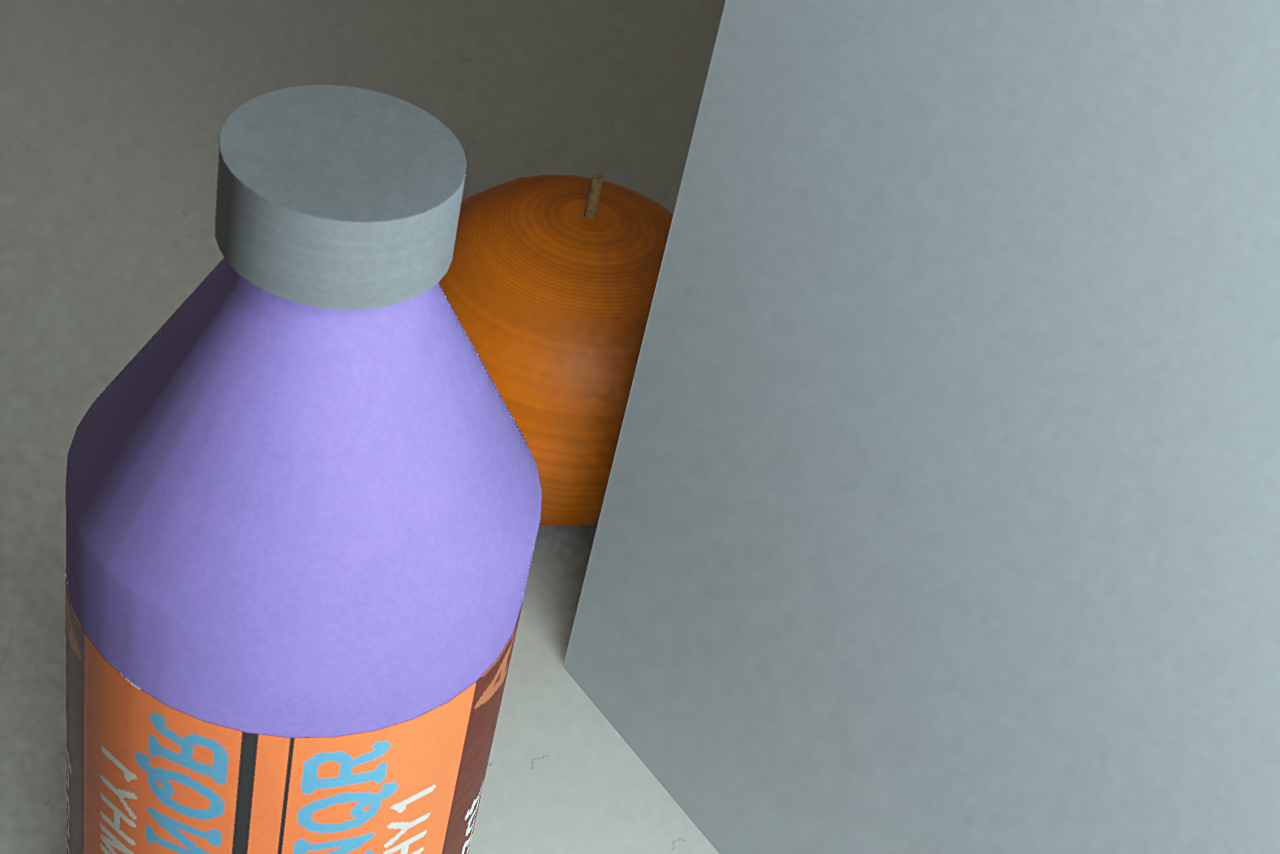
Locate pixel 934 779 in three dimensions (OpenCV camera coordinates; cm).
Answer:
(5.0, 6.0, 32.4)

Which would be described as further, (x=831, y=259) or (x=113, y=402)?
(x=831, y=259)

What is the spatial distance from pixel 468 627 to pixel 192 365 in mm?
51

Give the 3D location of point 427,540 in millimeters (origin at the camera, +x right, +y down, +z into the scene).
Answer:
(-28, 15, 246)

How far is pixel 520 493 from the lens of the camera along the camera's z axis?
0.863 feet

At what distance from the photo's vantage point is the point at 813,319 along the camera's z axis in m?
0.316

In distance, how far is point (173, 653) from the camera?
247 millimetres

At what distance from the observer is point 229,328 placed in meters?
0.237

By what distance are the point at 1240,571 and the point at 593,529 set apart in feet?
0.700

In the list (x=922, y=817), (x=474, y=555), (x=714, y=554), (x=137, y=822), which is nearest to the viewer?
(x=474, y=555)

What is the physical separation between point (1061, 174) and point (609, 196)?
17.3cm

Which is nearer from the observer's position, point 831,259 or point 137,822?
point 137,822

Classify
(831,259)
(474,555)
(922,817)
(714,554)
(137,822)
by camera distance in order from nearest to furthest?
(474,555) < (137,822) < (831,259) < (922,817) < (714,554)

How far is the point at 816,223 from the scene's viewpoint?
0.308 meters

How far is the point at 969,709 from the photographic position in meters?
0.311

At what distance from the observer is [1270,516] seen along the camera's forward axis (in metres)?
0.252

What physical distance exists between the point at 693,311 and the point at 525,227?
0.079 meters

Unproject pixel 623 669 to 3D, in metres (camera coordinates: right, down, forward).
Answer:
(-0.003, 0.051, 0.395)

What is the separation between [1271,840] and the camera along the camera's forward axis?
26.7cm

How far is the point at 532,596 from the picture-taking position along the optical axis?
1.411ft

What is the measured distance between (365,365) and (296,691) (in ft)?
0.147

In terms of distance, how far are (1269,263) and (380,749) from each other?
5.28 inches
